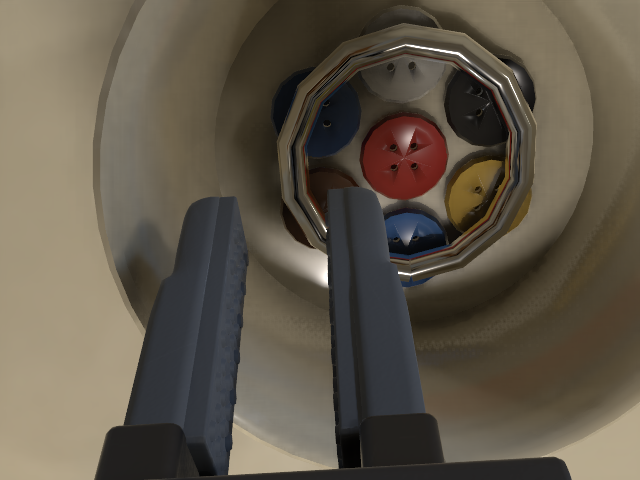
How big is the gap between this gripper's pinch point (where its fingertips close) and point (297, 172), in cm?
3.4

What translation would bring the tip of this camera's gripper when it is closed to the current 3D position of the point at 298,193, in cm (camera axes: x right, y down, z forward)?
(0.2, -0.9, 3.3)

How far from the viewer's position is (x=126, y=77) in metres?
0.12

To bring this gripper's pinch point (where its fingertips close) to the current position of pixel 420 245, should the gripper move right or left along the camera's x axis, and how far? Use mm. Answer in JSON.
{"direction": "right", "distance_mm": 36}

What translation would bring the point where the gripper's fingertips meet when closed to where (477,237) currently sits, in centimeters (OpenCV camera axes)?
(5.0, 0.3, 3.7)

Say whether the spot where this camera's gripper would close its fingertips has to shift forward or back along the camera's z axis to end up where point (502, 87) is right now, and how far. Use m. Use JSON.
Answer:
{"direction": "forward", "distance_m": 0.023}

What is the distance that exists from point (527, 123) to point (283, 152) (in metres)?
0.06

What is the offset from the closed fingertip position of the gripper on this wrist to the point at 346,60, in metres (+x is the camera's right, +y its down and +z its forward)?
(0.014, -0.041, 0.021)

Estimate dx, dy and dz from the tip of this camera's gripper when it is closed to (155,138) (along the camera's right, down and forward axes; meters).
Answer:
(-0.029, -0.019, 0.006)

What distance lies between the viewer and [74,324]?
19.5 centimetres

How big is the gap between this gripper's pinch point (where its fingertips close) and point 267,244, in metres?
0.05

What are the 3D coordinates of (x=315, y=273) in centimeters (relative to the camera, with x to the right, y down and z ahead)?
(-0.1, 1.0, 18.4)

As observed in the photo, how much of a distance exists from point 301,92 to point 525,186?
6.4cm

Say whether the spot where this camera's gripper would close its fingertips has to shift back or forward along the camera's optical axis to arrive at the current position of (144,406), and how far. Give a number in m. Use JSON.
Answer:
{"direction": "back", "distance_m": 0.042}

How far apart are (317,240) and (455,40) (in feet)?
0.20

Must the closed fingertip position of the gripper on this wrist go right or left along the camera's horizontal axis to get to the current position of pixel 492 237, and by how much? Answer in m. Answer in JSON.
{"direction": "right", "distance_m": 0.054}

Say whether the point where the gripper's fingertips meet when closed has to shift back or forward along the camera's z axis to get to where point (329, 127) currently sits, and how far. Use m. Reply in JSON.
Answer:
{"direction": "forward", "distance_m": 0.036}

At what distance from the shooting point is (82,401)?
0.671 feet

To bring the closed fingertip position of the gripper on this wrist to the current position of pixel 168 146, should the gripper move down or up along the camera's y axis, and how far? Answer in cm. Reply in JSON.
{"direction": "up", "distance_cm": 1.8}

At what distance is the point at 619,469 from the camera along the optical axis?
0.697 feet
